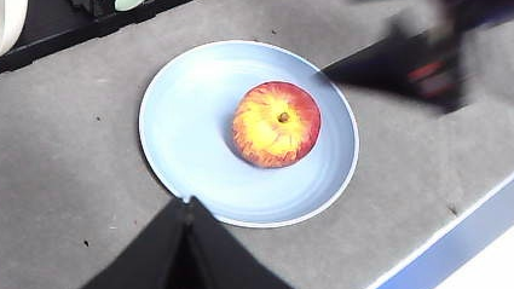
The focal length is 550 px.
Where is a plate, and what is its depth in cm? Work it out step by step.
Position in the image: (188, 132)
Edges: (153, 78), (346, 187)
Size in the image = sqrt((346 - 153)^2 + (187 - 78)^2) = 222 px
Physical size ≈ 20.2 cm
Distance from the camera = focal length * physical size / size in the image = 550 * 20.2 / 222 = 50.0 cm
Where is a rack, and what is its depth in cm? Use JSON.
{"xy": [56, 24], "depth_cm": 56.4}
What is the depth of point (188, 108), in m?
0.521
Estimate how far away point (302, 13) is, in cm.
60.3
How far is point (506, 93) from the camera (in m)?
0.560
